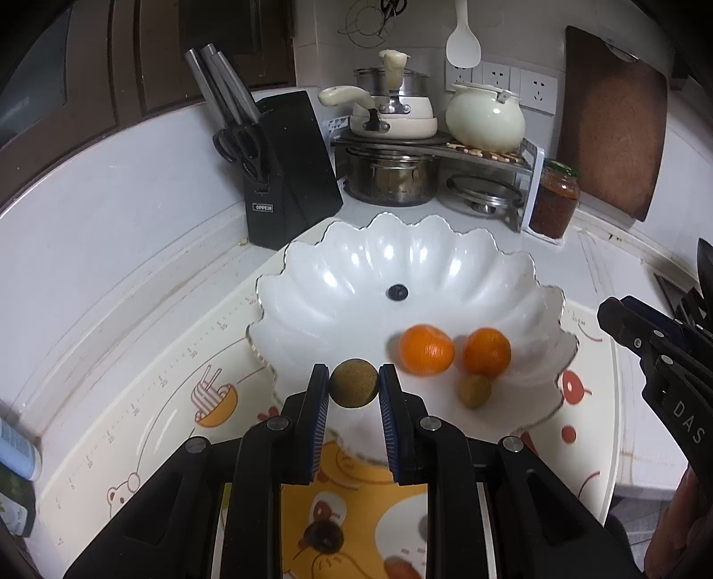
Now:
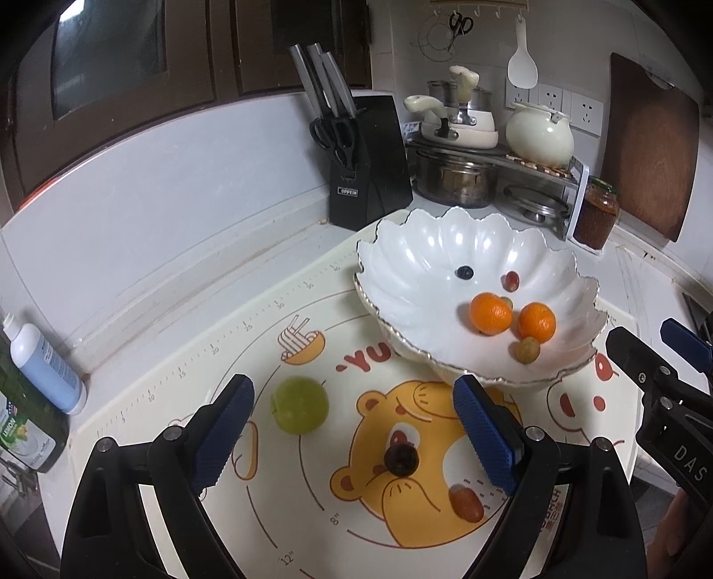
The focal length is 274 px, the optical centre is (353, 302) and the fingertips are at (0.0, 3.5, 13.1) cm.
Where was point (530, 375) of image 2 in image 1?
[480, 422]
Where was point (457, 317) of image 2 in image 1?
[387, 353]
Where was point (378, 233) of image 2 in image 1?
[287, 260]
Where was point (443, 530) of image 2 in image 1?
out of view
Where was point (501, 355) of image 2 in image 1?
[443, 399]
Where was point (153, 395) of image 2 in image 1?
[91, 461]
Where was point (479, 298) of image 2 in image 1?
[411, 332]
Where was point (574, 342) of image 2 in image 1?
[533, 375]
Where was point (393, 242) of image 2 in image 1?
[307, 267]
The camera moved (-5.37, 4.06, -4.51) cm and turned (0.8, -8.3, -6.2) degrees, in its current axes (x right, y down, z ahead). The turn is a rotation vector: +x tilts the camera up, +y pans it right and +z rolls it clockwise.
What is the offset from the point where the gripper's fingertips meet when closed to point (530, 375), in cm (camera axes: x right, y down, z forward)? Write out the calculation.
Same point in image 1: (480, 422)
Lens distortion: too large to triangulate
Estimated depth ≈ 21.4 cm
Right of the camera ≈ 16.7 cm
Down from the camera ≈ 6.9 cm
Offset = (right, down, depth) − fingertips = (16.7, 6.9, 21.4) − (0.0, 3.5, 13.1) = (16.7, 3.4, 8.3) cm
Between the fingers? no
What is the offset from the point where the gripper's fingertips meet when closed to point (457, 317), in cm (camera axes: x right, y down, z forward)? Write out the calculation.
Same point in image 1: (387, 353)
Lens distortion: small
With the camera's turn undone = (387, 353) rotated by (-0.8, 8.3, 6.2) degrees = (422, 364)
Shift in y = 364 − 317 = 47 px
Pixels from centre = 364 − 302 = 62 px
Depth = (focal length × move down − pixels from centre × move ahead) ÷ shift = (274 × 4.06 − 62 × (-4.51)) ÷ 47 = (1112.44 − (-279.62)) ÷ 47 = 1392.06 ÷ 47 = 29.6 cm
Right of the camera ≈ 11.8 cm
Down from the camera ≈ 1.7 cm
Offset = (right, down, depth) − fingertips = (11.8, 1.7, 29.6) − (0.0, 3.5, 13.1) = (11.8, -1.8, 16.5) cm
Between the fingers? no
